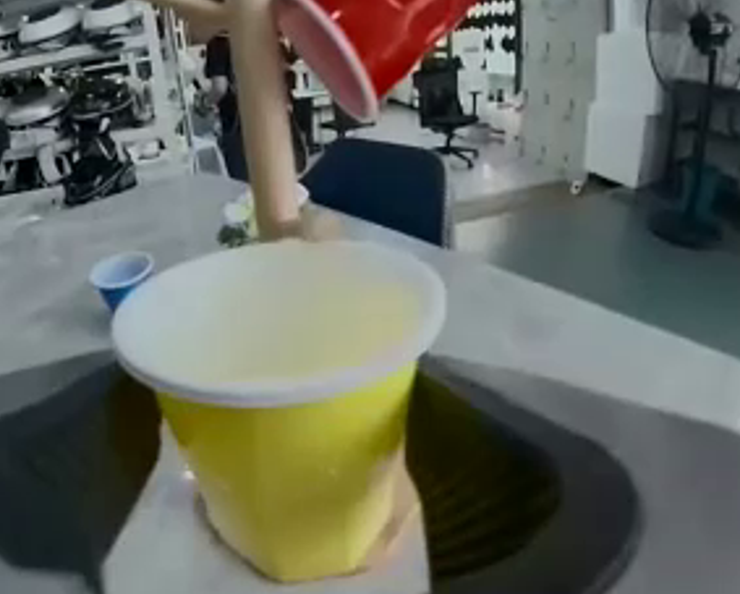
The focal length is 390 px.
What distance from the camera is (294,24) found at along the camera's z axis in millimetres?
126

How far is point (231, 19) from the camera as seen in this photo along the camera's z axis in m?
0.113

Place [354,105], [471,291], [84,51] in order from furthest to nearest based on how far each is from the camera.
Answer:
[84,51], [471,291], [354,105]

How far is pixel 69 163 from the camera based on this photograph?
144.8 centimetres

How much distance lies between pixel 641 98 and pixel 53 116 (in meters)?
3.407

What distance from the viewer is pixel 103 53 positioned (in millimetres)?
1203

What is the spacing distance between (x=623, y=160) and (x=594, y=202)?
0.404 metres

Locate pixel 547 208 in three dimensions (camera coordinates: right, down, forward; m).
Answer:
(1.181, -0.524, 2.526)

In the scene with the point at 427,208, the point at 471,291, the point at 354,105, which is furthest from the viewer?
the point at 427,208

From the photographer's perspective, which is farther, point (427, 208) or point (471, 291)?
point (427, 208)

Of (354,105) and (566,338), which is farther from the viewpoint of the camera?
(566,338)

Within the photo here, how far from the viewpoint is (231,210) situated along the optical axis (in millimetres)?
384

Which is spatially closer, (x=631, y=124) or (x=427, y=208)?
(x=427, y=208)

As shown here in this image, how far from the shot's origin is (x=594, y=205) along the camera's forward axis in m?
2.413

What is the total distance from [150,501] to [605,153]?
10.382 feet

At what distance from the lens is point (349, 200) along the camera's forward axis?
2.485 ft

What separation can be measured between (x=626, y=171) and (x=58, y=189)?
3726 millimetres

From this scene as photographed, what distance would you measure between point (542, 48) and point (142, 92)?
3.099m

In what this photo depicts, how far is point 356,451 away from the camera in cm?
7.7

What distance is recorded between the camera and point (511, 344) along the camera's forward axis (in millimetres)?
424

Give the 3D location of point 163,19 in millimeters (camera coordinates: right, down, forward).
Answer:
(-972, -1279, 1375)

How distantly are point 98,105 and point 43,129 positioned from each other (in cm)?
30.5

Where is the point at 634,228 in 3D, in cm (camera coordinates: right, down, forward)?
(150.9, -29.1, 211.3)
